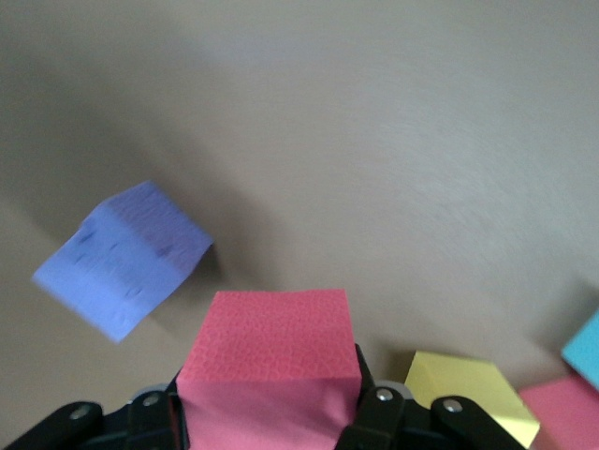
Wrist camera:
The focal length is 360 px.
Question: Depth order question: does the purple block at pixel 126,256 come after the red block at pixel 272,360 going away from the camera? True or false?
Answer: True

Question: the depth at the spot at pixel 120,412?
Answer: 11.3 cm

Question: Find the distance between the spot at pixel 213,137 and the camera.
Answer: 23.0 cm

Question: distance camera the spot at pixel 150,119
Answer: 22.6 cm

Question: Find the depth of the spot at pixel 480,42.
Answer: 21.3 cm

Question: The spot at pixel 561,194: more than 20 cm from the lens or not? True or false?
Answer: True

